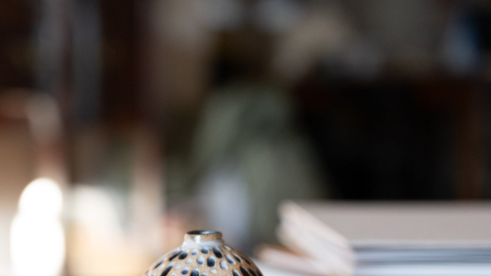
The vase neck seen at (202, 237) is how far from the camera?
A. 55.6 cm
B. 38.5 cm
A
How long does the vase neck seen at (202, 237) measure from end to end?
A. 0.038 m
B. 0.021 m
B
